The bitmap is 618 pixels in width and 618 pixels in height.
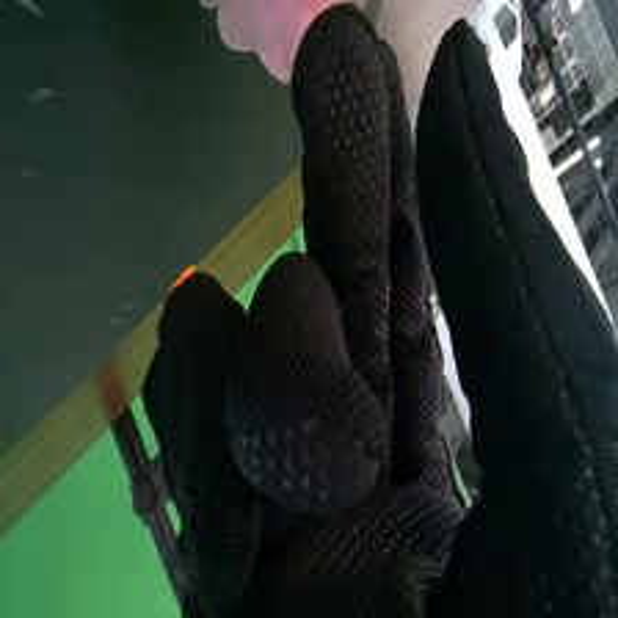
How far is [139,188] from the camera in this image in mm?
147

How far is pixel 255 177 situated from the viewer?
0.717 ft

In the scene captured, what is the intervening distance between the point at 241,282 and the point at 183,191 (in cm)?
17.5

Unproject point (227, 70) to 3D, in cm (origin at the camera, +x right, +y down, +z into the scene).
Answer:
(-3.8, -6.0, 14.1)

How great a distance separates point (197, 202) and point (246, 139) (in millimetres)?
36

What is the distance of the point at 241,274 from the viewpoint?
327mm

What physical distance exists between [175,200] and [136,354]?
0.395 feet

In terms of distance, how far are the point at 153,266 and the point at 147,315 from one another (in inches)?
1.78

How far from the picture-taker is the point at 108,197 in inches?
5.37

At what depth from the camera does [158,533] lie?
33.2 cm

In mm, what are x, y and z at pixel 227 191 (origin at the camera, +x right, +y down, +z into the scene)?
(-55, -42, 203)

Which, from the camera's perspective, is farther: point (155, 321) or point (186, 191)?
point (155, 321)

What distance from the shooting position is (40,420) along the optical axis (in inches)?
8.21

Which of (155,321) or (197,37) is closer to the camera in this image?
(197,37)

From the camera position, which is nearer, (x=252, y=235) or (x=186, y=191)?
(x=186, y=191)

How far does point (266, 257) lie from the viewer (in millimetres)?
356

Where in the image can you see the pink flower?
[260, 26]

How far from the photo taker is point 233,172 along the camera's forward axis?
19.5 centimetres
